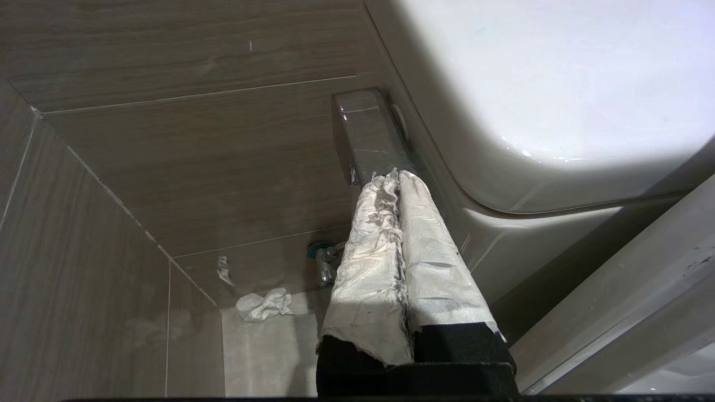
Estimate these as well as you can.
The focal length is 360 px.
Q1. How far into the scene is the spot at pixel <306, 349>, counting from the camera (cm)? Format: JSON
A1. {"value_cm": 81.1}

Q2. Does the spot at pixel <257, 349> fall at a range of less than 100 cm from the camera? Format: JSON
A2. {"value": true}

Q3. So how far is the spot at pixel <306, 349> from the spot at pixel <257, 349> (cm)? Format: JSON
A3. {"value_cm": 11.6}

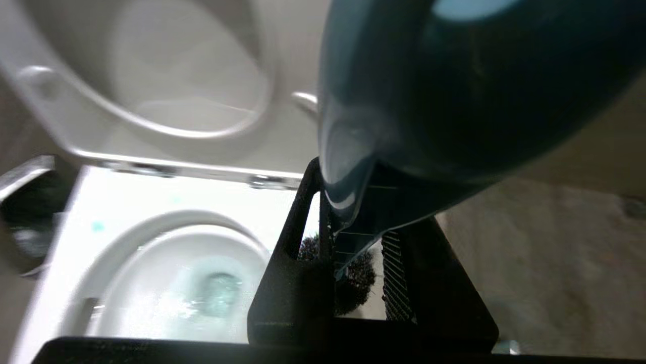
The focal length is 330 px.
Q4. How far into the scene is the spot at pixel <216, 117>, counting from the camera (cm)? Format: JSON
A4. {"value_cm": 41.9}

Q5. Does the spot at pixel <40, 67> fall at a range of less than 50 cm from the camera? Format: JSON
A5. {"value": true}

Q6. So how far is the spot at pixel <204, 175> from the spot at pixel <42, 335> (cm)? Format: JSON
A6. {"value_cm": 28.2}

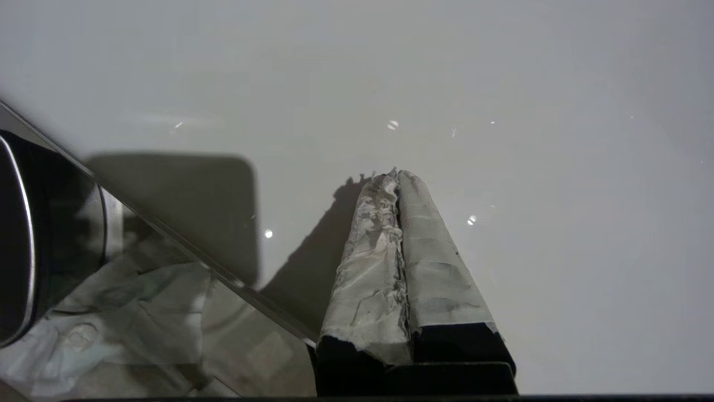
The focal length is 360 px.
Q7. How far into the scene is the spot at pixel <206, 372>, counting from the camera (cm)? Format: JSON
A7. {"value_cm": 58.2}

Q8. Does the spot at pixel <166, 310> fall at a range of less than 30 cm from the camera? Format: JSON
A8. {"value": false}

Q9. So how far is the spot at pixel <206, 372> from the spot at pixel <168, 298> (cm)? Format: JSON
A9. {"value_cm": 13.4}

